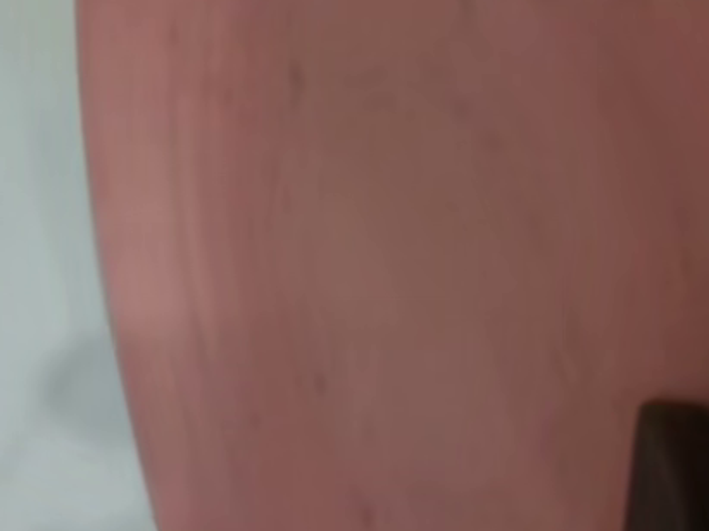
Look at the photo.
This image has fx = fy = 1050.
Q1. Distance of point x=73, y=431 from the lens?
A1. ~336 mm

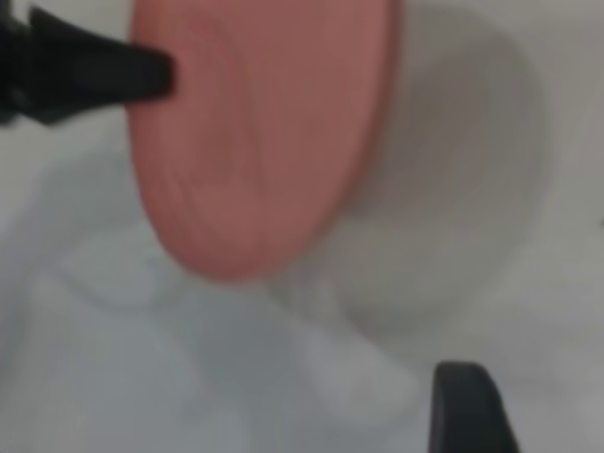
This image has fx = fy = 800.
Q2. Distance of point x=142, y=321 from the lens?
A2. ~536 mm

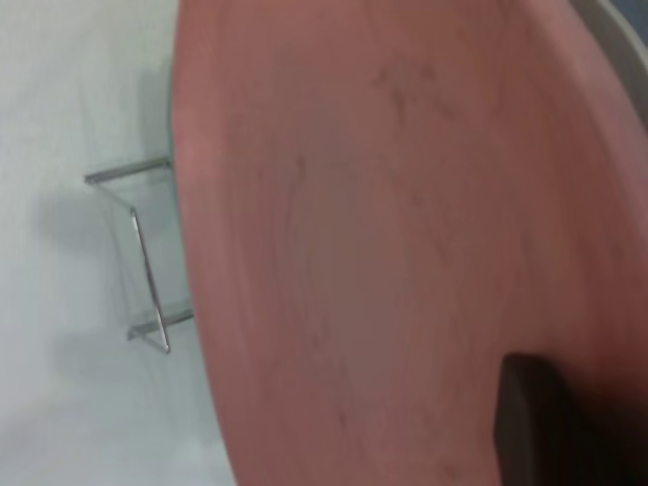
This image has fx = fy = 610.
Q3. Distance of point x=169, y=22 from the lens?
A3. ~349 mm

